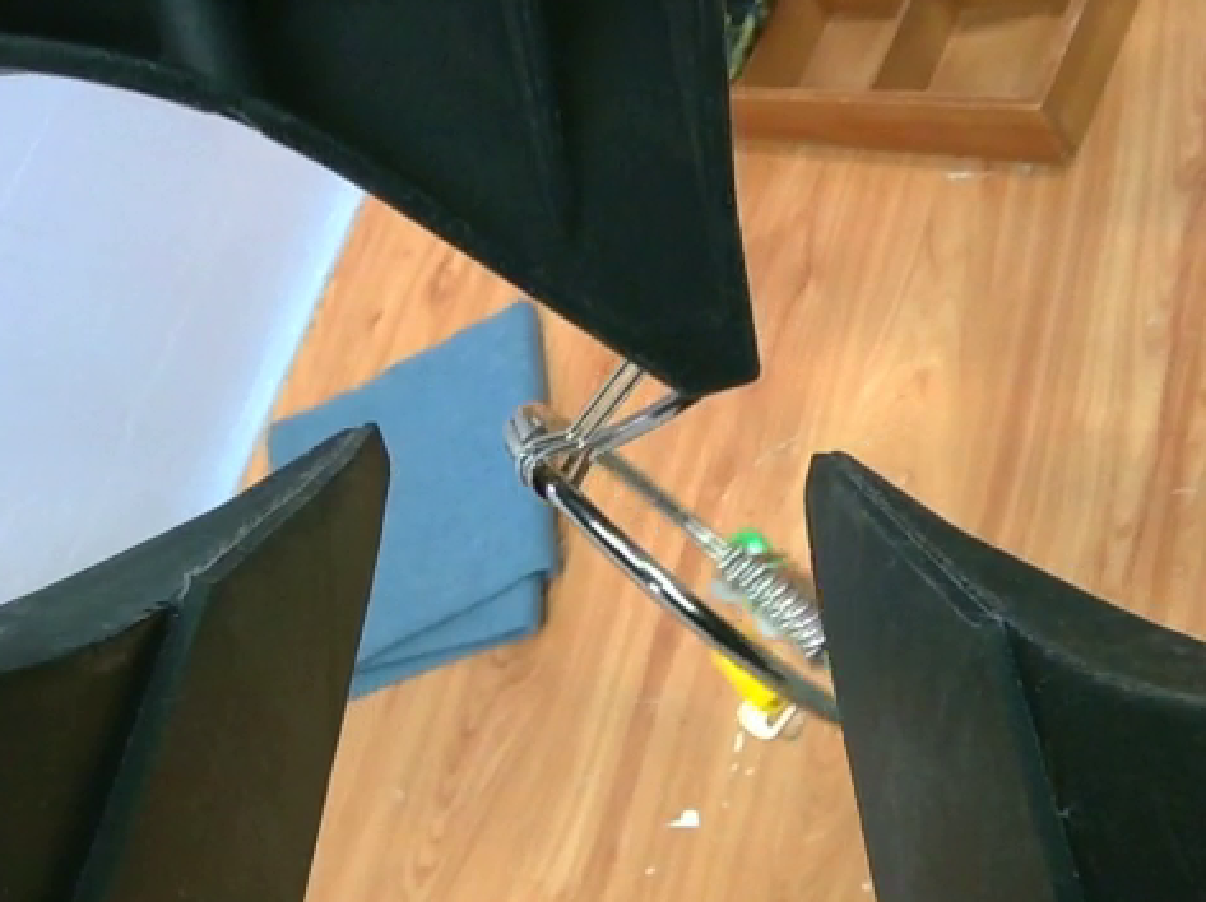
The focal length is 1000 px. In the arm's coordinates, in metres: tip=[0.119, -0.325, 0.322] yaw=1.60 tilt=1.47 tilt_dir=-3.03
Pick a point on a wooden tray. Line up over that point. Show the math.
Wooden tray: pixel (898, 44)
Where the gripper would land: (1136, 759)
Offset right in the picture ~ -0.015 m
Offset up in the picture ~ 0.332 m
Picture right, in the arm's axes = (cos(yaw), sin(yaw)) = (cos(1.60), sin(1.60)) = (-0.029, 1.000)
Picture up, in the arm's axes = (-sin(yaw), cos(yaw)) = (-1.000, -0.029)
Move = offset right * picture right + offset up * picture up = -0.015 * (-0.029, 1.000) + 0.332 * (-1.000, -0.029) = (-0.332, -0.025) m
Goal = tip + move = (0.119, -0.325) + (-0.332, -0.025) = (-0.213, -0.350) m
Distance to move = sqrt((-0.332)**2 + (-0.025)**2) = 0.333 m
Lined up before moving (within 0.02 m)? 0.333 >= 0.02, so no
